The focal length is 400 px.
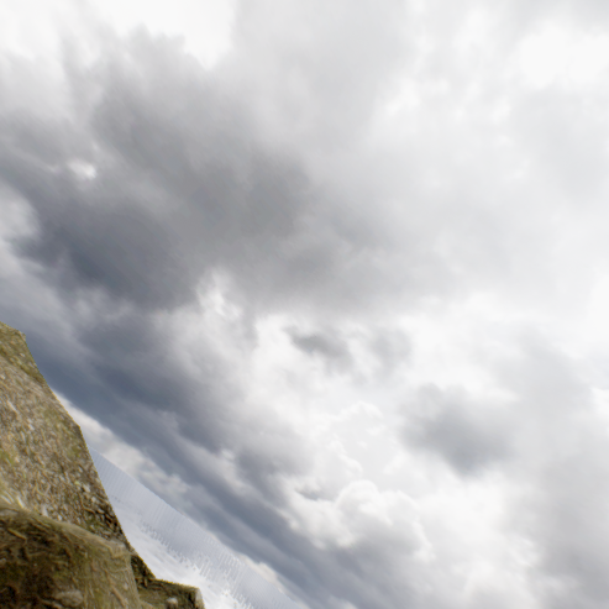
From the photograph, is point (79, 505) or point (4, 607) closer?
point (4, 607)

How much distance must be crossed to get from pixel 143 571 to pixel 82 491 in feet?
39.6

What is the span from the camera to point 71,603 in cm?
1587

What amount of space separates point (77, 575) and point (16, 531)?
391 centimetres

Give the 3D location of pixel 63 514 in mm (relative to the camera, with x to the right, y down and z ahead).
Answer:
(-24875, 21668, 37428)

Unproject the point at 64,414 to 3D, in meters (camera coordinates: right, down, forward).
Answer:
(-35.28, 16.28, 54.29)

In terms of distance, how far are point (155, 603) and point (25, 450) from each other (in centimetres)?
1991

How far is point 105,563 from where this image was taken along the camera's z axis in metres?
19.2

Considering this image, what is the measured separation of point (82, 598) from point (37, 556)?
284 centimetres

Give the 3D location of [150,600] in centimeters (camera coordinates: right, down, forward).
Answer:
(-1432, 2731, 3353)

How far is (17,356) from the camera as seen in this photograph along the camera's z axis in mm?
61493

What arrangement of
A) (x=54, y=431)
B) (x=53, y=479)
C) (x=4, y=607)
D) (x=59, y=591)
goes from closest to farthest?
(x=4, y=607), (x=59, y=591), (x=53, y=479), (x=54, y=431)

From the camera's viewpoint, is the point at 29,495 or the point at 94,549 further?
the point at 29,495

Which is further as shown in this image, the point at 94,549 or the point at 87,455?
the point at 87,455

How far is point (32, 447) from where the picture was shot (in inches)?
1557

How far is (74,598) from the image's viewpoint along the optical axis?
1616 centimetres

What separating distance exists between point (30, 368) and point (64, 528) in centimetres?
5215

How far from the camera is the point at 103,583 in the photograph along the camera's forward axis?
18283 millimetres

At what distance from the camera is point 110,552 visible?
66.0 ft

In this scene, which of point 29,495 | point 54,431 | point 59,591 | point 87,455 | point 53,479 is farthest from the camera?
point 87,455

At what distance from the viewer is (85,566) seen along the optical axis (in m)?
18.0

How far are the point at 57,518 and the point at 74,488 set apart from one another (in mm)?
6208

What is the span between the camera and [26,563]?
52.9 feet
